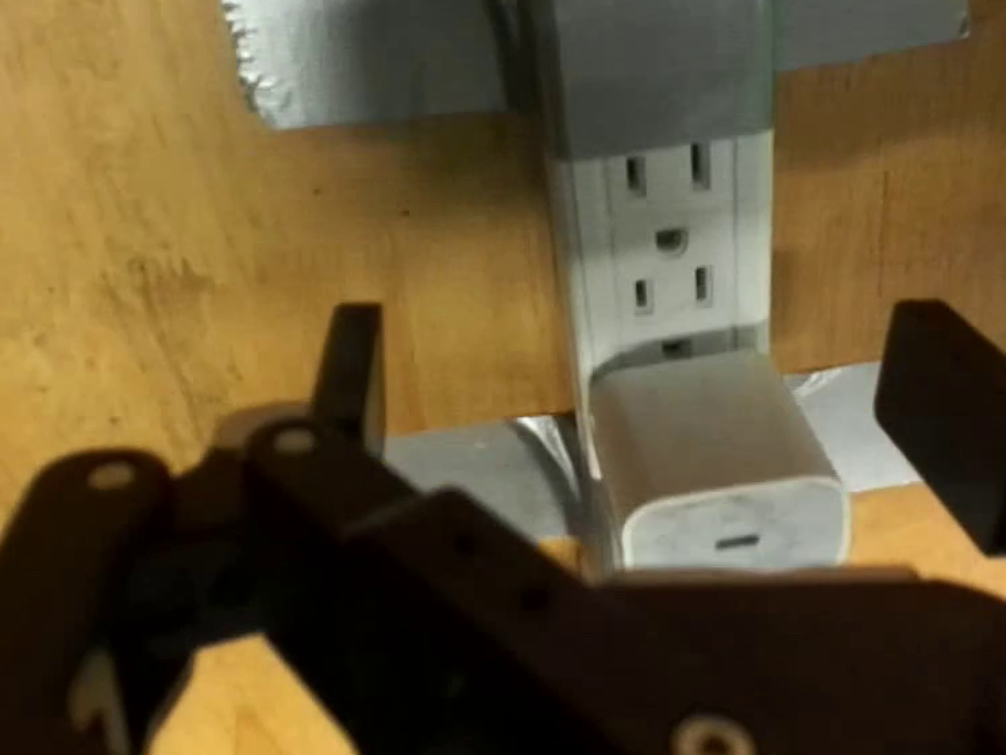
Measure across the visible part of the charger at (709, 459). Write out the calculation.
True size: about 4.6 cm
Opposite edges: (596, 463), (827, 456)
Size in the image = sqrt((827 - 596)^2 + (463 - 456)^2) = 231 px
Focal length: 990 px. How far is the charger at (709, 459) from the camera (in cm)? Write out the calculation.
Distance = focal length * true size / size in the image = 990 * 4.6 / 231 = 19.7 cm
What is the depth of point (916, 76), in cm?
22.0
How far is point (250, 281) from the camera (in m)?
0.242
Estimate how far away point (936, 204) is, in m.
0.239
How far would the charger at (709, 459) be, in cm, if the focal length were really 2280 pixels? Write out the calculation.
Distance = focal length * true size / size in the image = 2280 * 4.6 / 231 = 45.4 cm
